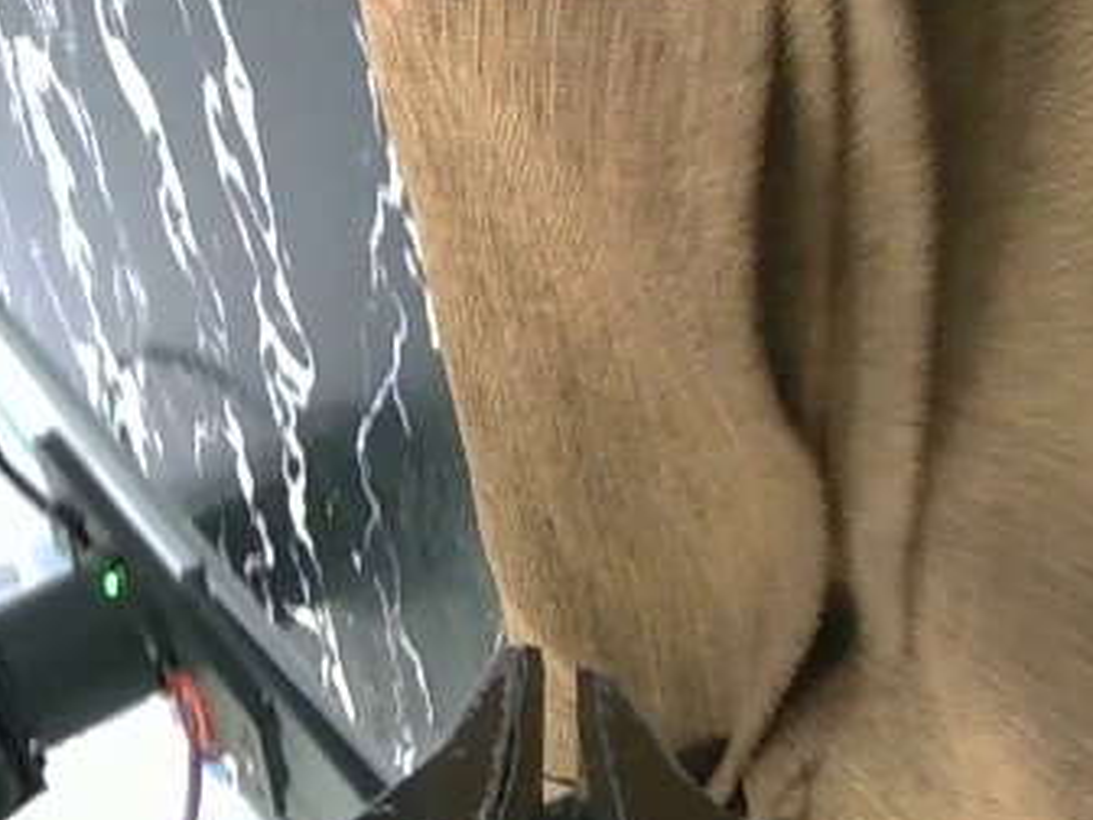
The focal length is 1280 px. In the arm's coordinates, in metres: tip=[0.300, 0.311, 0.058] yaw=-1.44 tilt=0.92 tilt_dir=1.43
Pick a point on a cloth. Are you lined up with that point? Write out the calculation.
Cloth: pixel (1000, 170)
Going straight down, the gripper lands at: (762, 565)
Offset right in the image ≈ 0.019 m
Offset up in the image ≈ 0.058 m
Image right, in the arm's axes = (cos(yaw), sin(yaw)) = (cos(-1.44), sin(-1.44)) = (0.130, -0.991)
Image up, in the arm's axes = (-sin(yaw), cos(yaw)) = (0.991, 0.130)
Move = offset right × image right + offset up × image up = 0.019 × (0.130, -0.991) + 0.058 × (0.991, 0.130) = (0.060, -0.011) m
Target = tip + move = (0.300, 0.311) + (0.060, -0.011) = (0.360, 0.300) m
Distance to move = √(0.060² + (-0.011)²) = 0.061 m
Lined up (within 0.02 m)? 0.061 ≥ 0.02, so no
